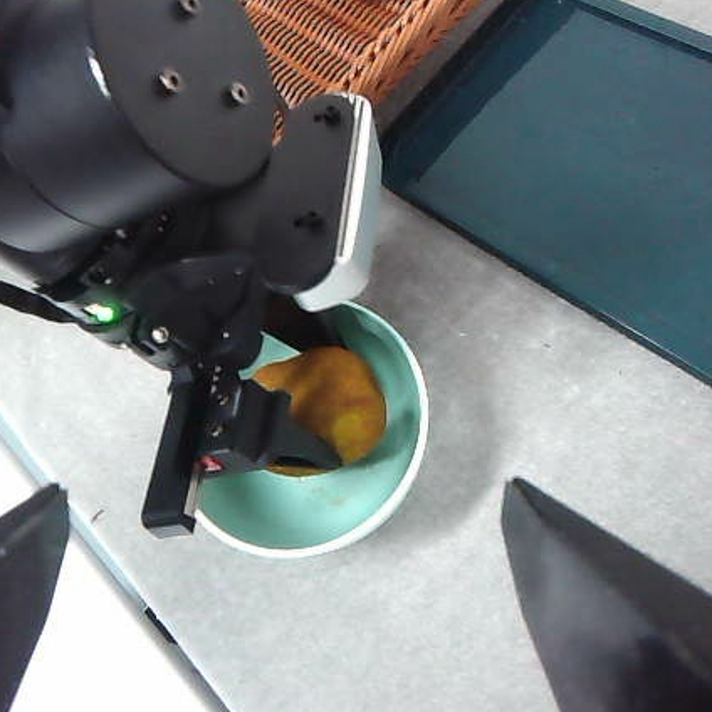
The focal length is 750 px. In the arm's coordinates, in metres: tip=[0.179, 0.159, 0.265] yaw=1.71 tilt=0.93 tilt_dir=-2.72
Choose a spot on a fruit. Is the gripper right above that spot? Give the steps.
Fruit: at (324, 398)
Going straight down, the gripper lands at: (478, 655)
Error right in the picture ≈ -0.044 m
Error up in the picture ≈ 0.093 m
Picture right, in the arm's axes = (cos(yaw), sin(yaw)) = (cos(1.71), sin(1.71)) = (-0.139, 0.990)
Picture up, in the arm's axes = (-sin(yaw), cos(yaw)) = (-0.990, -0.139)
Move = error right * picture right + error up * picture up = -0.044 * (-0.139, 0.990) + 0.093 * (-0.990, -0.139) = (-0.086, -0.056) m
Goal = tip + move = (0.179, 0.159) + (-0.086, -0.056) = (0.093, 0.103) m
Length of the move = sqrt((-0.086)^2 + (-0.056)^2) = 0.103 m
Lined up (within 0.02 m)? 0.103 >= 0.02, so no
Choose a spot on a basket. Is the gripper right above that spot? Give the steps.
Basket: at (358, 15)
Going straight down, the gripper lands at: (478, 655)
Error right in the picture ≈ -0.028 m
Error up in the picture ≈ 0.374 m
Picture right, in the arm's axes = (cos(yaw), sin(yaw)) = (cos(1.71), sin(1.71)) = (-0.139, 0.990)
Picture up, in the arm's axes = (-sin(yaw), cos(yaw)) = (-0.990, -0.139)
Move = error right * picture right + error up * picture up = -0.028 * (-0.139, 0.990) + 0.374 * (-0.990, -0.139) = (-0.366, -0.080) m
Goal = tip + move = (0.179, 0.159) + (-0.366, -0.080) = (-0.187, 0.079) m
Length of the move = sqrt((-0.366)^2 + (-0.080)^2) = 0.375 m
Lined up (within 0.02 m)? 0.375 >= 0.02, so no
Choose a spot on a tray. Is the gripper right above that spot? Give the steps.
Tray: at (608, 175)
Going straight down, the gripper lands at: (478, 655)
Error right in the picture ≈ 0.093 m
Error up in the picture ≈ 0.225 m
Picture right, in the arm's axes = (cos(yaw), sin(yaw)) = (cos(1.71), sin(1.71)) = (-0.139, 0.990)
Picture up, in the arm's axes = (-sin(yaw), cos(yaw)) = (-0.990, -0.139)
Move = error right * picture right + error up * picture up = 0.093 * (-0.139, 0.990) + 0.225 * (-0.990, -0.139) = (-0.236, 0.061) m
Goal = tip + move = (0.179, 0.159) + (-0.236, 0.061) = (-0.057, 0.220) m
Length of the move = sqrt((-0.236)^2 + 0.061^2) = 0.244 m
Lined up (within 0.02 m)? 0.244 >= 0.02, so no
